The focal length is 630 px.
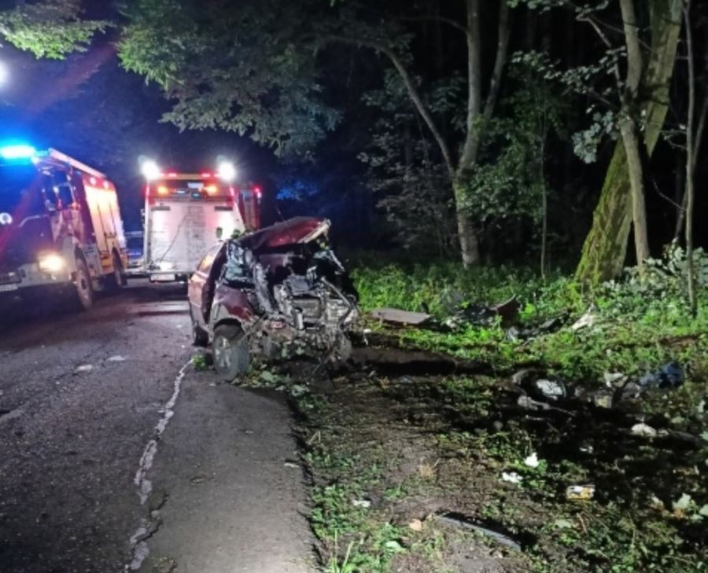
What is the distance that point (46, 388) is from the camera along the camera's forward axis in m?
7.68

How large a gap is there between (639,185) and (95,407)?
8214mm

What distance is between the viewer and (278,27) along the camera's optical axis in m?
12.6

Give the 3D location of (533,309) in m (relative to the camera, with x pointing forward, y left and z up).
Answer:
(10.22, -2.91, -0.37)

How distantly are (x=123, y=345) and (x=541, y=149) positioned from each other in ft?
28.3

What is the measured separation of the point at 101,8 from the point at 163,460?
20.8 metres

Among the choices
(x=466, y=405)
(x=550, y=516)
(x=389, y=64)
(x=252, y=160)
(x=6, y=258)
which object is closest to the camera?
(x=550, y=516)

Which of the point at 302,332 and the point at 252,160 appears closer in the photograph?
the point at 302,332

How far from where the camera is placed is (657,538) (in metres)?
3.83

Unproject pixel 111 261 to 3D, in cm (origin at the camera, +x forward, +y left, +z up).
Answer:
(1680, 646, 67)

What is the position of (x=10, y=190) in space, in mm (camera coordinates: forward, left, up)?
(12453, 6775, 1894)

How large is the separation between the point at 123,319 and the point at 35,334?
5.36 ft

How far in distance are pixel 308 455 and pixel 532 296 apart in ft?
21.8

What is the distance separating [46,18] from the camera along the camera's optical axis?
49.5ft

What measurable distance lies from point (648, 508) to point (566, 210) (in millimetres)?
12638

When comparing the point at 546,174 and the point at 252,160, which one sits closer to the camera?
the point at 546,174

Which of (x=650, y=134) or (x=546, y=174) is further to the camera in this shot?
(x=546, y=174)

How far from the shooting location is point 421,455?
16.9ft

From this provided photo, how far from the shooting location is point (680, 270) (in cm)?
909

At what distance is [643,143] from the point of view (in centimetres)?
988

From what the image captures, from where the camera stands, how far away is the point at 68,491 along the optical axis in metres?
4.89

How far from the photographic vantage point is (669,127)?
43.9 ft

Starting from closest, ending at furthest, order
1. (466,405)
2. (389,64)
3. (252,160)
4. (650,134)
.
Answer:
1. (466,405)
2. (650,134)
3. (389,64)
4. (252,160)
